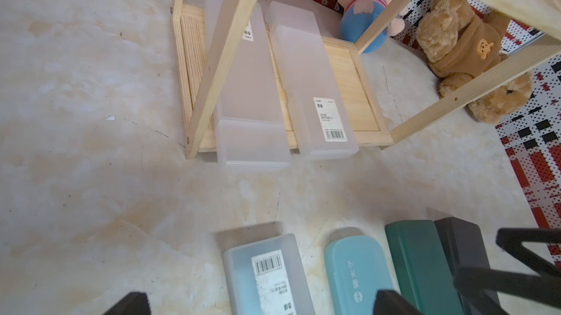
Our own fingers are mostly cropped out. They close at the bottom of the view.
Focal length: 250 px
How far ahead of the fingertips is the white barcode label at 277,304, measured along the gripper's pointing direction? Round it.
About 8 centimeters
Compute the x-y correction (gripper frame, no approach) needed to point the gripper at the white barcode label at 277,304. Round it.
Right by 1 centimeter and down by 11 centimeters
